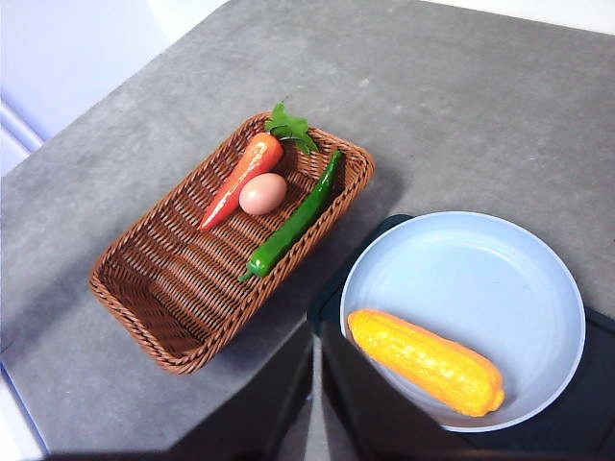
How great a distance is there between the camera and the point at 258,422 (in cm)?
7.2

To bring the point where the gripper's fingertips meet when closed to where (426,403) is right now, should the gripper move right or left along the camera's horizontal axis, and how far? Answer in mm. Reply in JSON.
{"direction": "right", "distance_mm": 90}

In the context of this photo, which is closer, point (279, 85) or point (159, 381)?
point (159, 381)

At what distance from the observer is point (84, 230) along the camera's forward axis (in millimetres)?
604

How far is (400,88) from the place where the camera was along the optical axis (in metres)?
0.60

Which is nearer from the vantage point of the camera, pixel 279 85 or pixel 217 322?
pixel 217 322

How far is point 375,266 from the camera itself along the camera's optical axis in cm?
43.0

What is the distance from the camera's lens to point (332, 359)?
0.10 metres

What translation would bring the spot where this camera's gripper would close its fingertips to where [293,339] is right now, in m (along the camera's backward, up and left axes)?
(0.017, 0.002, 0.006)

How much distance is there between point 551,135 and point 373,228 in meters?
0.23

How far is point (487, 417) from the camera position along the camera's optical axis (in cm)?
32.9

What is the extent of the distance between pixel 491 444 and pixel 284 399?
0.32 metres

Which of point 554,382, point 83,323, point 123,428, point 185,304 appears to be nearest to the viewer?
point 554,382

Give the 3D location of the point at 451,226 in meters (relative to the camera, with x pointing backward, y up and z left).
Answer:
(-0.428, 0.003, -0.134)

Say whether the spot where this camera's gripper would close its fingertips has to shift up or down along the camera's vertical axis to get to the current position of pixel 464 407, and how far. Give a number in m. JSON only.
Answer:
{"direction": "down", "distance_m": 0.104}

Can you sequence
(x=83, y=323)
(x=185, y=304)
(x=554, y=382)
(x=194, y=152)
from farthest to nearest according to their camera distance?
(x=194, y=152), (x=83, y=323), (x=185, y=304), (x=554, y=382)

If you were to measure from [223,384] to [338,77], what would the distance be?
460 millimetres

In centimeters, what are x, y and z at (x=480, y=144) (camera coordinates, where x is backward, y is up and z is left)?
(-50.7, 9.9, -19.3)

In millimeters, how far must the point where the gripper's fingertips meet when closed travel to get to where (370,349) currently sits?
261

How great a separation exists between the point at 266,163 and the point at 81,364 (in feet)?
0.99

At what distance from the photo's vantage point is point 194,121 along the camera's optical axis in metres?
0.68

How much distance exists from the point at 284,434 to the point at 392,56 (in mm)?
653

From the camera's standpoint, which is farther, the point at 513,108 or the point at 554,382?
the point at 513,108

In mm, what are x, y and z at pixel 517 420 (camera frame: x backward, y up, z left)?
(-317, -139, -147)

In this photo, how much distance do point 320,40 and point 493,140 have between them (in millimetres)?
357

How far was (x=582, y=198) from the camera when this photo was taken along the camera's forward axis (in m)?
0.43

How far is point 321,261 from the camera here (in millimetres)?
472
